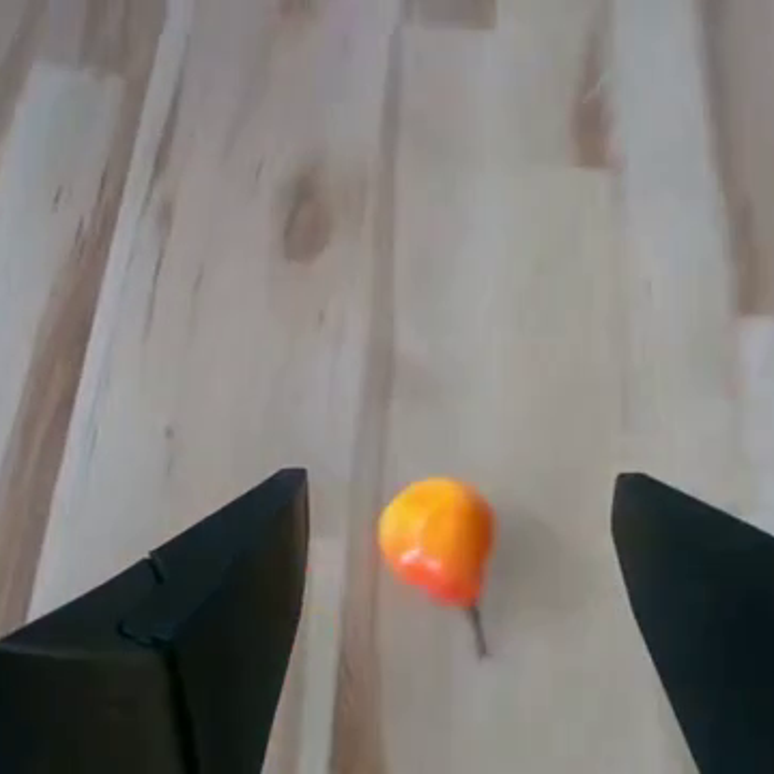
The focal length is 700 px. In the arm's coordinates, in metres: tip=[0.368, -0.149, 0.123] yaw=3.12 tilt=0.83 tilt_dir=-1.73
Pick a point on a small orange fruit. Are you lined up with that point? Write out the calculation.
Small orange fruit: pixel (437, 538)
Spot straight below the gripper: (382, 621)
Offset right in the picture ≈ 0.012 m
Offset up in the picture ≈ 0.017 m
Picture right, in the arm's axes = (cos(yaw), sin(yaw)) = (cos(3.12), sin(3.12)) = (-1.000, 0.022)
Picture up, in the arm's axes = (-sin(yaw), cos(yaw)) = (-0.022, -1.000)
Move = offset right × picture right + offset up × picture up = 0.012 × (-1.000, 0.022) + 0.017 × (-0.022, -1.000) = (-0.012, -0.017) m
Target = tip + move = (0.368, -0.149) + (-0.012, -0.017) = (0.356, -0.166) m
Distance to move = √((-0.012)² + (-0.017)²) = 0.021 m
Lined up (within 0.02 m)? 0.021 ≥ 0.02, so no
